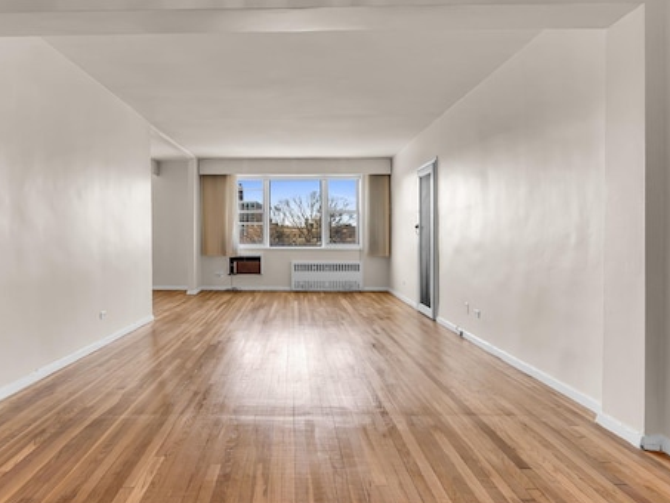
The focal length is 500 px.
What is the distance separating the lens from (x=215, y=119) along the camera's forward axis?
658 cm

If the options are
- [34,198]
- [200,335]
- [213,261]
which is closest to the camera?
[34,198]

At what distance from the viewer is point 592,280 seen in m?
3.35

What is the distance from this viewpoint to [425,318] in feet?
23.5

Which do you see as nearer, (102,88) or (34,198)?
(34,198)

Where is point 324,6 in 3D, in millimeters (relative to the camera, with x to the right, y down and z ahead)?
(-62, -1316, 2701)

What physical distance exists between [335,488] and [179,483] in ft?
2.24

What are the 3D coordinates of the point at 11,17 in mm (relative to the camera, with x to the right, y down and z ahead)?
(-1792, -1298, 2624)

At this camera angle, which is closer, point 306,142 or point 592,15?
point 592,15

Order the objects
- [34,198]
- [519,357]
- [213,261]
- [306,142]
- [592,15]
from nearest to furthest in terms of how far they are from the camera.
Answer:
[592,15] < [34,198] < [519,357] < [306,142] < [213,261]

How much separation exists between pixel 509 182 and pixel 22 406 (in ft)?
13.8

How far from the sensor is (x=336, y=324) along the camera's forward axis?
21.5 feet

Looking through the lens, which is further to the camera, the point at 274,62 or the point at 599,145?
the point at 274,62

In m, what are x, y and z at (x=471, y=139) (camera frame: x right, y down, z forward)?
(1.45, -1.21, 5.59)

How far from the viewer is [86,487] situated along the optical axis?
83.2 inches

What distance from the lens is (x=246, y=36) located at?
3.78m

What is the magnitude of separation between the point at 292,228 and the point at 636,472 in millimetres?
8874

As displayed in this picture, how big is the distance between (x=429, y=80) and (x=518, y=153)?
4.06ft

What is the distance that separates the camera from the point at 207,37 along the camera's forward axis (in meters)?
3.80

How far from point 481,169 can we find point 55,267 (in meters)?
4.14

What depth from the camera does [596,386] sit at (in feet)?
10.8

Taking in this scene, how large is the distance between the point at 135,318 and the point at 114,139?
7.08 feet

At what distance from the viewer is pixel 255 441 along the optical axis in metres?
2.66
